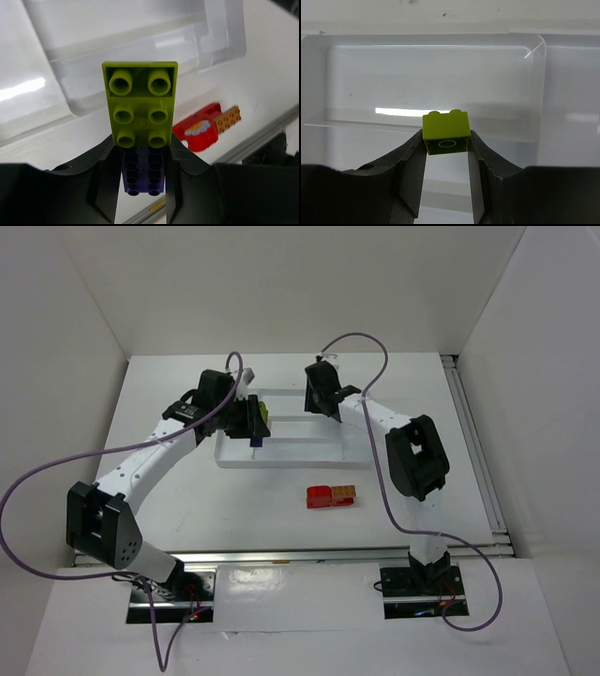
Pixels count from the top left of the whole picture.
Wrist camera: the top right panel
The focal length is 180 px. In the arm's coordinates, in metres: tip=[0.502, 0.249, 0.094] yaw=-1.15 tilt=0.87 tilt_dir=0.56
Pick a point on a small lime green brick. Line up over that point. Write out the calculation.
Small lime green brick: at (446, 130)
Going straight down, the gripper lands at: (447, 134)
Gap right in the picture ≈ 0.002 m
Gap up in the picture ≈ 0.004 m
Picture right, in the arm's axes = (cos(yaw), sin(yaw)) = (cos(-1.15), sin(-1.15)) = (0.408, -0.913)
Picture up, in the arm's axes = (-sin(yaw), cos(yaw)) = (0.913, 0.408)
Move = gap right × picture right + gap up × picture up = 0.002 × (0.408, -0.913) + 0.004 × (0.913, 0.408) = (0.004, 0.000) m
New position = tip + move = (0.502, 0.249) + (0.004, 0.000) = (0.506, 0.249) m
Distance to move = √(0.004² + 0.000²) = 0.004 m
Already lined up (within 0.02 m)? 0.004 < 0.02, so yes
